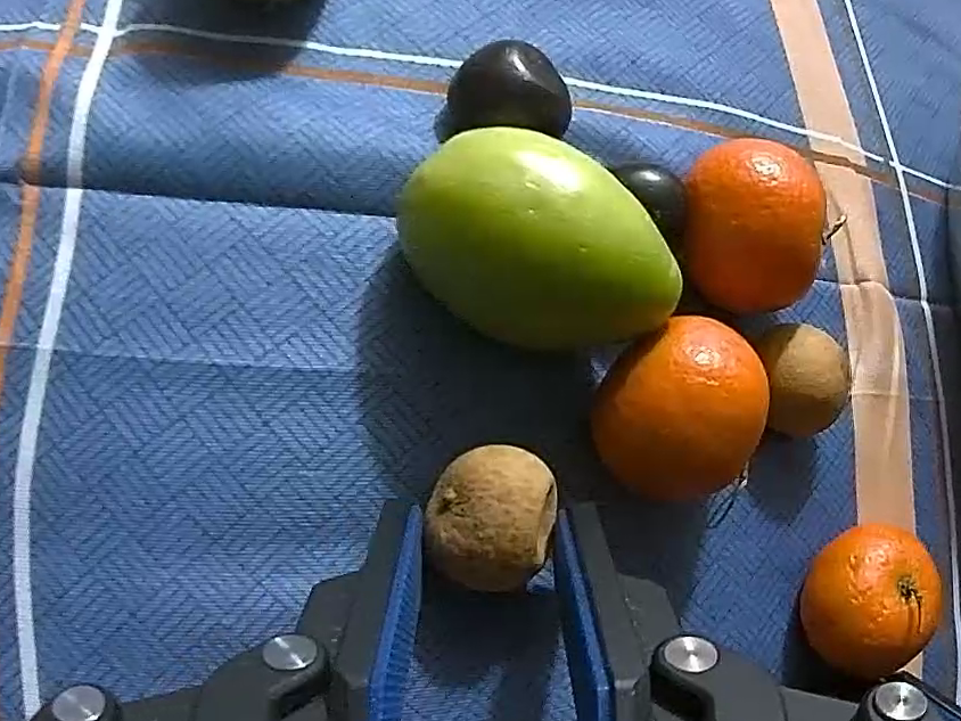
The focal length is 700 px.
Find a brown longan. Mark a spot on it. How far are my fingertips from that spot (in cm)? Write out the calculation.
Where the fingertips would meet: at (477, 518), depth ≈ 13.1 cm
Brown longan: at (492, 532), depth ≈ 11.3 cm
Forward = object depth − fingertip depth = 11.3 − 13.1 = -1.8 cm
Right of the fingertips ≈ 0.2 cm
Down from the fingertips ≈ -0.2 cm
Distance = √(forward² + right² + down²) = √((-1.8)² + 0.2² + (-0.2)²) = 1.8 cm
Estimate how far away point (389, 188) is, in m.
0.144
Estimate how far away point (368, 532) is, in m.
0.125
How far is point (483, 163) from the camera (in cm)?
11.8
